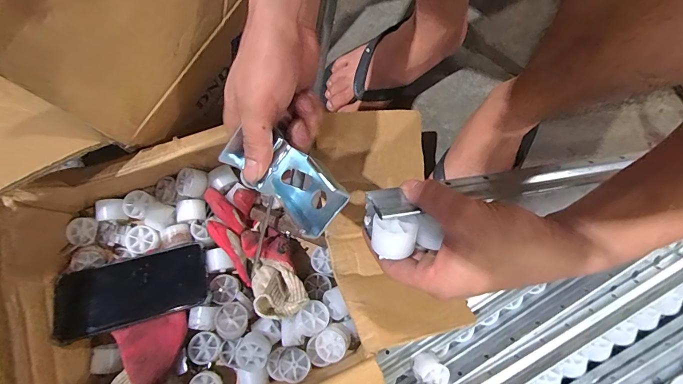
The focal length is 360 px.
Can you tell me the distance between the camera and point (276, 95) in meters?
0.253

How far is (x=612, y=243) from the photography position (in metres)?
0.222

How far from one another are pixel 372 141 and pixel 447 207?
0.179 m

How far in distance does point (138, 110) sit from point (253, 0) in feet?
0.594

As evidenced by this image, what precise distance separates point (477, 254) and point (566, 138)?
396 millimetres

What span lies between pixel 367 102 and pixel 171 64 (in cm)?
23.7

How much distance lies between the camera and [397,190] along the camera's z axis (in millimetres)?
285

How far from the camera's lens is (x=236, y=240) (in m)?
0.437

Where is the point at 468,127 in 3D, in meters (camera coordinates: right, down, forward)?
(0.158, -0.080, 0.445)

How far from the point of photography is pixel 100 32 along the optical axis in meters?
0.307

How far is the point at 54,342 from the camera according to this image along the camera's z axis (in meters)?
0.394

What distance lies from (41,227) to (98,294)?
101 millimetres

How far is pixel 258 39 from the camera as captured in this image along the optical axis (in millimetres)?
246

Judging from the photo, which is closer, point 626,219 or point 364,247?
point 626,219

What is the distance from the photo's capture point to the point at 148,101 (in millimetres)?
359

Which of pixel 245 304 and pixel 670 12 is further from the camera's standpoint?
pixel 245 304

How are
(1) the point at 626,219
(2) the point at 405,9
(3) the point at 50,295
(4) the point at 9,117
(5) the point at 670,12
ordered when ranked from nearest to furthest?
(5) the point at 670,12 < (1) the point at 626,219 < (4) the point at 9,117 < (3) the point at 50,295 < (2) the point at 405,9

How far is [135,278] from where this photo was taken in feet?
1.372

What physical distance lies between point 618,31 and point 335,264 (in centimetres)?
29.7

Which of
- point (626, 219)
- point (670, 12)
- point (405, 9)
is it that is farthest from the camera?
point (405, 9)

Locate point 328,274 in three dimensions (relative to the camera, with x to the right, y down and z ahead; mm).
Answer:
(-16, 101, 437)

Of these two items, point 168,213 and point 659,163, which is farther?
point 168,213

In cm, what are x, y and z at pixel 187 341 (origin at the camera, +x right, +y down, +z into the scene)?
(-18.0, 17.4, 41.7)
